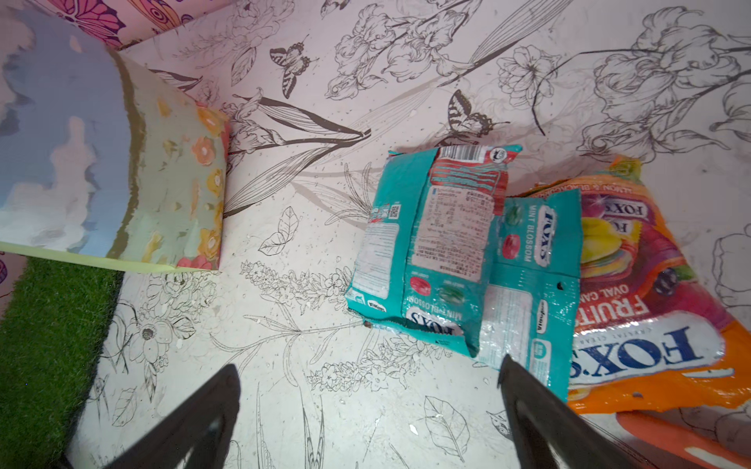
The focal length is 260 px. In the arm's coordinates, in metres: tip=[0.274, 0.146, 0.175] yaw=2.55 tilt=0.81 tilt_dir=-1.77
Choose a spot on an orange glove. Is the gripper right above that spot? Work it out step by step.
Orange glove: at (670, 443)
Going straight down, the gripper lands at: (419, 342)
Offset right in the picture ≈ 0.145 m
Offset up in the picture ≈ -0.056 m
Picture right, in the arm's axes = (cos(yaw), sin(yaw)) = (cos(2.55), sin(2.55)) = (-0.830, 0.558)
Picture up, in the arm's axes = (-sin(yaw), cos(yaw)) = (-0.558, -0.830)
Move = offset right × picture right + offset up × picture up = 0.145 × (-0.830, 0.558) + (-0.056) × (-0.558, -0.830) = (-0.089, 0.127) m
New position = tip + move = (0.274, 0.146) + (-0.089, 0.127) = (0.185, 0.273) m
Length of the move = √((-0.089)² + 0.127²) = 0.155 m
Lined up (within 0.02 m)? 0.155 ≥ 0.02, so no
